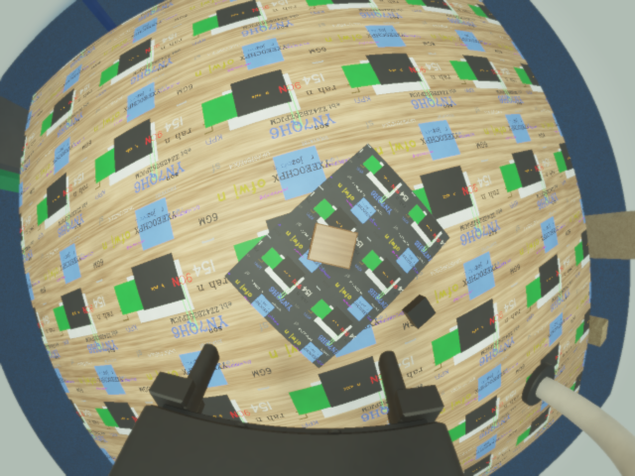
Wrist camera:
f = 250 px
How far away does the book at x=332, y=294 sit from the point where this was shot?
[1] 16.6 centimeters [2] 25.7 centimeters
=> 2
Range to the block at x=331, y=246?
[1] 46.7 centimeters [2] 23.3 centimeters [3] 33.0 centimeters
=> 2
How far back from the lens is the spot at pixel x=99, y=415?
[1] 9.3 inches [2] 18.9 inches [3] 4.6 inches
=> 1
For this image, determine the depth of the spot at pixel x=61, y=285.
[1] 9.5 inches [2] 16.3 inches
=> 1
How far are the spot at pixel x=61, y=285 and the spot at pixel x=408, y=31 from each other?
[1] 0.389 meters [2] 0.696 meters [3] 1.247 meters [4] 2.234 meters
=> 2
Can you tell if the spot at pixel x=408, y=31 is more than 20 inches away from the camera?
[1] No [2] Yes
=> 1
